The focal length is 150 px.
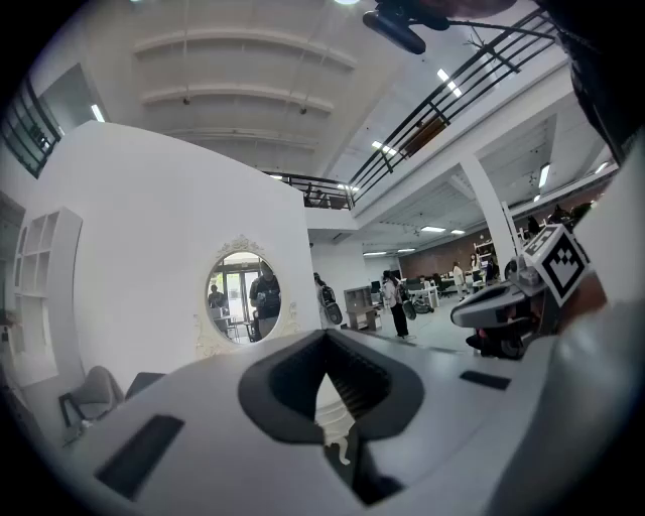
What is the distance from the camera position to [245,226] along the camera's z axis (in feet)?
3.057

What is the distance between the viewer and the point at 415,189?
2034 millimetres

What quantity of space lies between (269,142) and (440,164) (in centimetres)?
483.0

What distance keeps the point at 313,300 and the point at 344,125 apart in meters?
4.483

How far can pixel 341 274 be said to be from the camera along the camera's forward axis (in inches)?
167.93

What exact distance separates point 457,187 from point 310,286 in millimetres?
2854

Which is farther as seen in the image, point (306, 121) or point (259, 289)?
point (306, 121)

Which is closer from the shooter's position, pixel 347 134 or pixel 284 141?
pixel 347 134

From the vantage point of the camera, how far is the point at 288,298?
937 mm

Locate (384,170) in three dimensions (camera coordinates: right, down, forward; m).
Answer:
(1.333, -1.912, 2.955)

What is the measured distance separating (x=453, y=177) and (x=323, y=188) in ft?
8.841

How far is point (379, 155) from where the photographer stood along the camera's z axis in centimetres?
297.3

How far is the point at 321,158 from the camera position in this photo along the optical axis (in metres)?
4.472

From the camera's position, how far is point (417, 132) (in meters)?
2.064

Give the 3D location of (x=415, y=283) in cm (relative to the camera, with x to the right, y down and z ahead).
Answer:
(346.3, 99.7, 518.6)

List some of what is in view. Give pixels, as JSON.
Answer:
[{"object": "oval mirror", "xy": [243, 297]}]

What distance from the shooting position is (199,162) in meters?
0.875

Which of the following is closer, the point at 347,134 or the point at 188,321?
the point at 188,321
